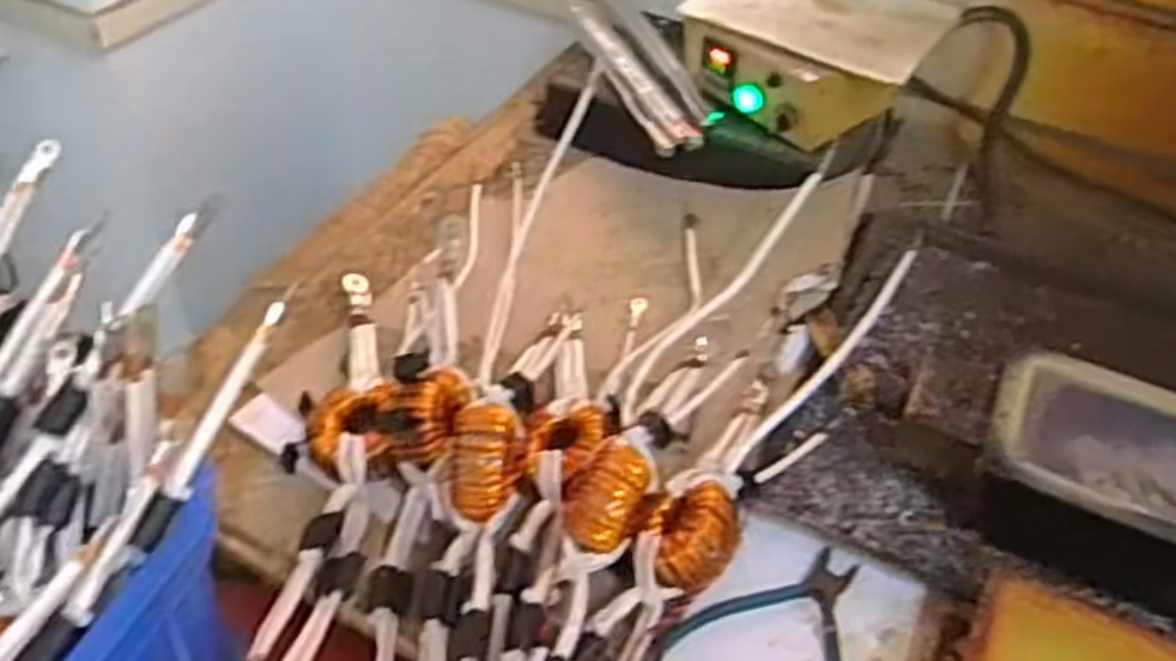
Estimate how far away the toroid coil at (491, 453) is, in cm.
70.4
